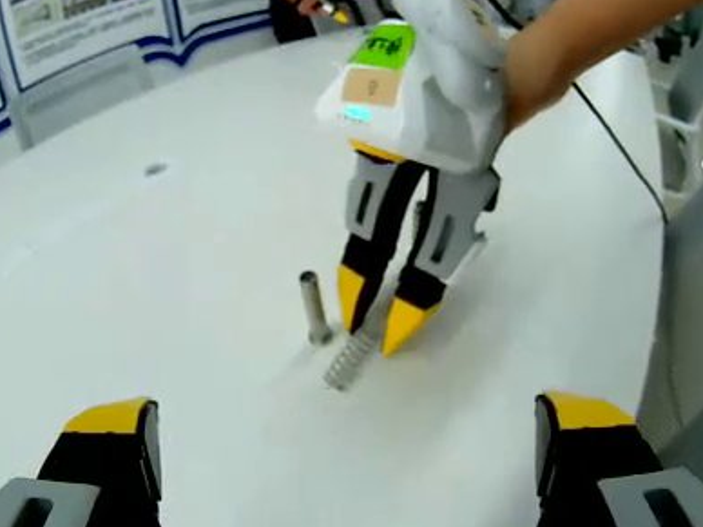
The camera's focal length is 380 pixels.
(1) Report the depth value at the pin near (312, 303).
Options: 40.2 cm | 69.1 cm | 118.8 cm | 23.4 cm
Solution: 23.4 cm
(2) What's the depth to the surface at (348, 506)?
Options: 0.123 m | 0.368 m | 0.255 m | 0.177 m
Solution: 0.177 m
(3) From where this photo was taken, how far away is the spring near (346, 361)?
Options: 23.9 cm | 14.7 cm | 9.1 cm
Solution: 23.9 cm
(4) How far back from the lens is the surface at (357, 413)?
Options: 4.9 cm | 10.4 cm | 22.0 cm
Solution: 22.0 cm
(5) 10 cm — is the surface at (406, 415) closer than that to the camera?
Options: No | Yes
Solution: No
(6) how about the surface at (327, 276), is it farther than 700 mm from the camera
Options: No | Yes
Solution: No
